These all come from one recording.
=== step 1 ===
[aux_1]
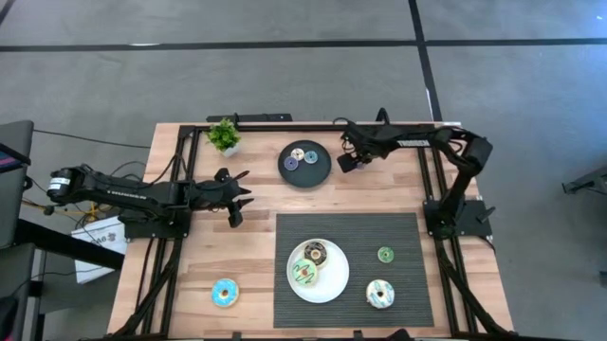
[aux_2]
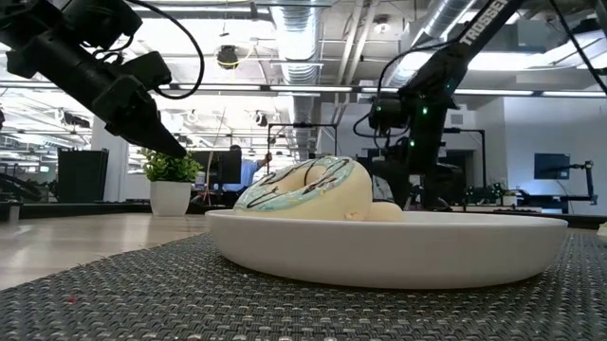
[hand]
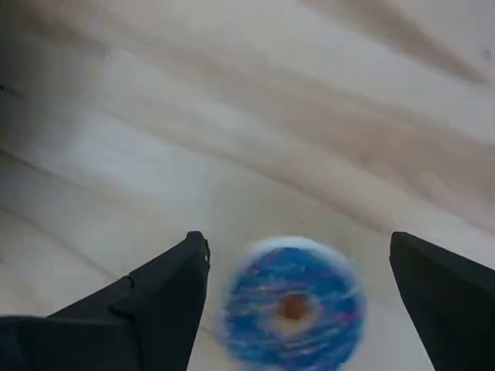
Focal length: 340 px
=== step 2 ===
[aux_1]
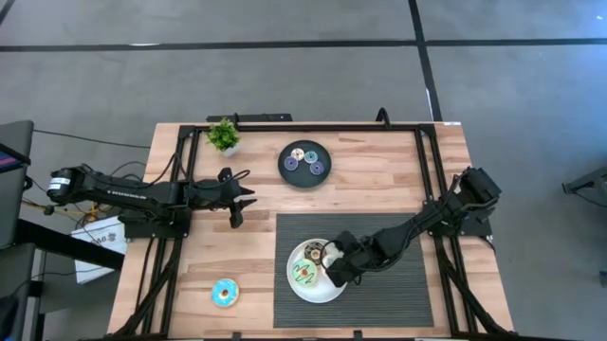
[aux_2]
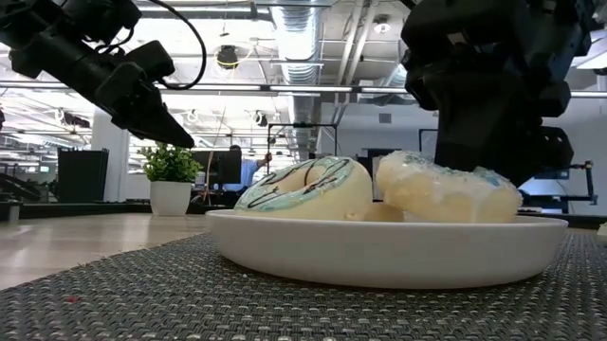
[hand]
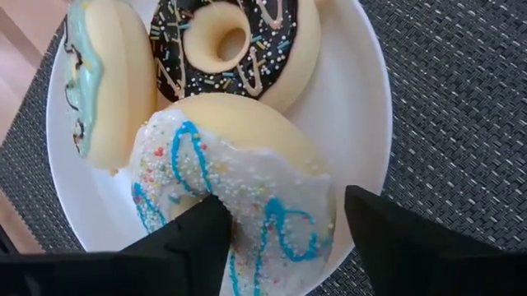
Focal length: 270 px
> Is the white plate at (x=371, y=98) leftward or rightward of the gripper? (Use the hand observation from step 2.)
Right.
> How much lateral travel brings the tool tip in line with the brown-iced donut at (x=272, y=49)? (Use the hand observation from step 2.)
8 mm to the left.
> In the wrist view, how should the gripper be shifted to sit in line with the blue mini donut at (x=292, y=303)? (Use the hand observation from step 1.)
4 mm to the left, 14 mm down.
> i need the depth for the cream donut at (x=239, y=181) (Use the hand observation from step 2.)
85 mm.
